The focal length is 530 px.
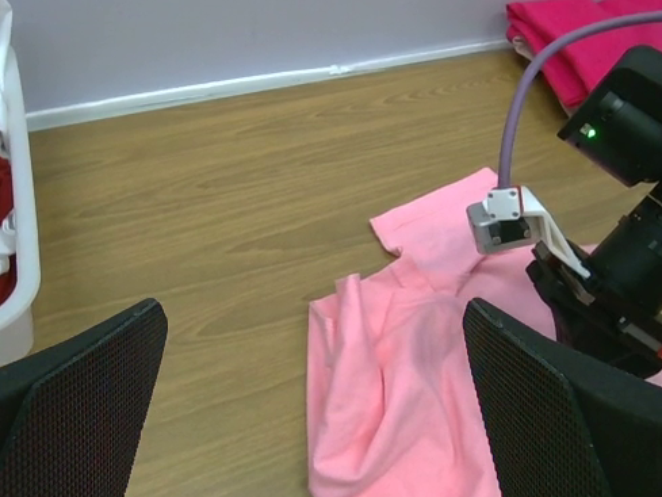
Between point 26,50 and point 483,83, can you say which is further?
point 483,83

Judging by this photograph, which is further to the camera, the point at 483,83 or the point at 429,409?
the point at 483,83

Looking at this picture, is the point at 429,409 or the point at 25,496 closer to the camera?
the point at 25,496

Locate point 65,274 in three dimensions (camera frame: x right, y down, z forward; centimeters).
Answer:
(-23.9, 2.3, 47.7)

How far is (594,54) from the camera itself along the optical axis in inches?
24.51

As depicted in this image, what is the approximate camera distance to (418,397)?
407 mm

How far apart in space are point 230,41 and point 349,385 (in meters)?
0.445

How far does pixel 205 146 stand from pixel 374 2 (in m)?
0.285

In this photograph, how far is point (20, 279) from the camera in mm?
350

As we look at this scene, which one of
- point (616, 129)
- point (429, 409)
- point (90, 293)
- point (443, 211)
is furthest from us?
point (443, 211)

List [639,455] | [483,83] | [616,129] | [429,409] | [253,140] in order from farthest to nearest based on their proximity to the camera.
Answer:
[483,83] > [253,140] > [429,409] > [616,129] > [639,455]

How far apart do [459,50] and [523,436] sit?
0.734 m

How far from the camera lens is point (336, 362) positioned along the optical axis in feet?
1.307

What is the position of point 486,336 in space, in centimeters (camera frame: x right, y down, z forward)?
(3.8, 2.1, 12.9)

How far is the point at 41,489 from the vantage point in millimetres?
88

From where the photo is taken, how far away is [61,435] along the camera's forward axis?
0.309 feet

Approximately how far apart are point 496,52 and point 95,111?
545 millimetres

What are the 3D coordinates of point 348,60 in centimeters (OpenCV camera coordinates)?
(2.4, -25.5, 71.4)

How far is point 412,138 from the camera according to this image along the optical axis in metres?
0.625

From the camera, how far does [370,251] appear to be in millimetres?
516

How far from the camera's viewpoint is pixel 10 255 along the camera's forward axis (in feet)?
1.420

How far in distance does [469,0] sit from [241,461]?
2.099 feet

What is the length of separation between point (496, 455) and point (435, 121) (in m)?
0.571
